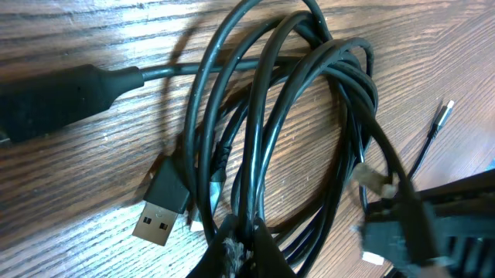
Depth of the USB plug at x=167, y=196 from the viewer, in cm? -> 9.7 cm
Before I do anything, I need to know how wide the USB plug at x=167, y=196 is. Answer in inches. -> 0.6 in
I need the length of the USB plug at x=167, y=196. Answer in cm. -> 3.0 cm
